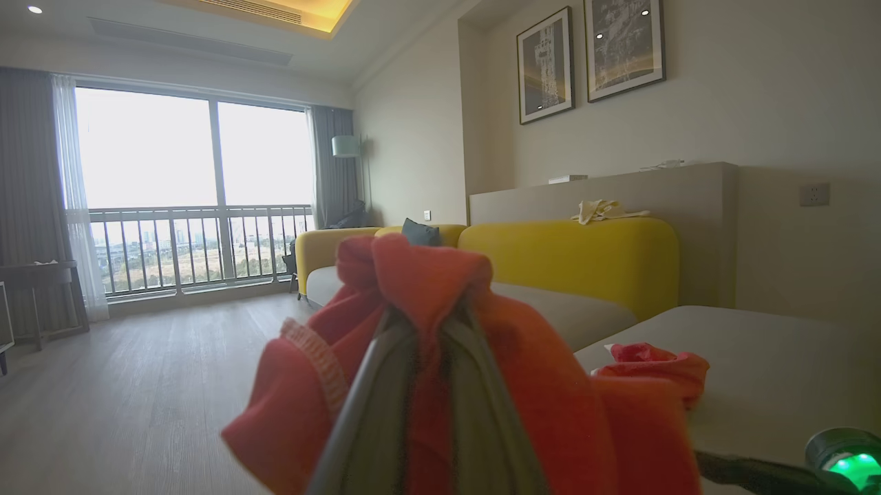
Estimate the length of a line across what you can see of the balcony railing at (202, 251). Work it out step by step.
Real size ≈ 73.3 cm
Edges: (201, 207), (203, 285)
Apparent size = √((203 - 201)² + (285 - 207)²) = 78 px
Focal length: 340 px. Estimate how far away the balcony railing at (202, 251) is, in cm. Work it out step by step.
Distance from the camera = focal length · real size / apparent size = 340 · 73.3 / 78 = 319.5 cm
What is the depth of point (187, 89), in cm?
286.8
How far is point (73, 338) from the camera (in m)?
2.18
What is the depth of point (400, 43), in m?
2.84
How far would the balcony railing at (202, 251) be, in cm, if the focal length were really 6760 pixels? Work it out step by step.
Distance from the camera = focal length · real size / apparent size = 6760 · 73.3 / 78 = 6352.7 cm
